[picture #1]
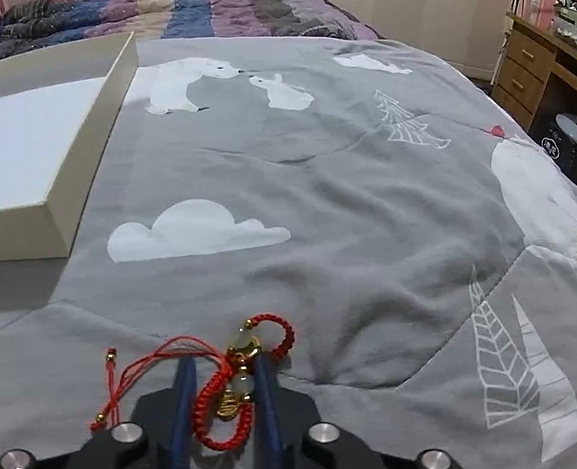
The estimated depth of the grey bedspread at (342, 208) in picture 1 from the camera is 18 cm.
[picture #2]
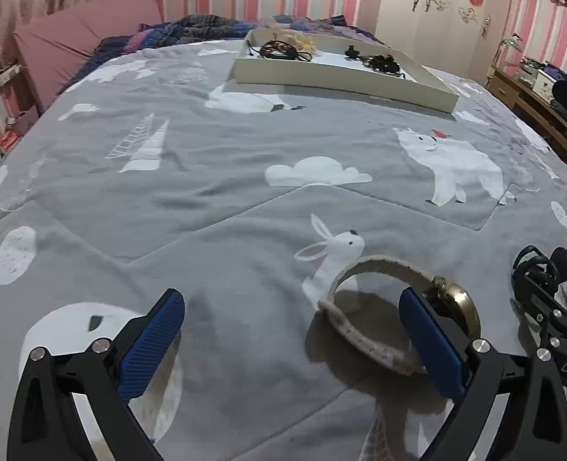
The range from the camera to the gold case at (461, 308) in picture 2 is 11 cm.
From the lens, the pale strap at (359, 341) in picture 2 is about 12 cm away.
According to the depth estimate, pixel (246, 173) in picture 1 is 20 cm from the camera.
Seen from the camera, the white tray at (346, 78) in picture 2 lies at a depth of 29 cm.
